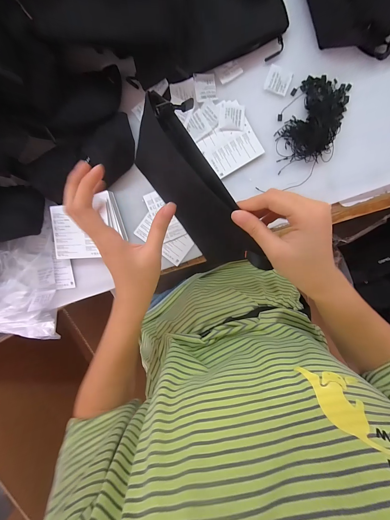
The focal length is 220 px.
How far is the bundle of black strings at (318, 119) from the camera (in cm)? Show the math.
Opposite edges: (325, 75), (291, 162)
Actual size: about 14.9 cm
Apparent size = sqrt((325 - 291)^2 + (162 - 75)^2) = 93 px
Depth = focal length * actual size / apparent size = 220 * 14.9 / 93 = 35.2 cm
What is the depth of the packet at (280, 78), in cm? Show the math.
Opposite edges: (282, 67), (273, 94)
Actual size: about 4.6 cm
Apparent size = sqrt((282 - 273)^2 + (94 - 67)^2) = 28 px
Depth = focal length * actual size / apparent size = 220 * 4.6 / 28 = 36.1 cm
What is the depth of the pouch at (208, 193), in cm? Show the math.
Opposite edges: (146, 93), (231, 261)
Actual size: about 20.9 cm
Apparent size = sqrt((231 - 146)^2 + (261 - 93)^2) = 188 px
Depth = focal length * actual size / apparent size = 220 * 20.9 / 188 = 24.5 cm
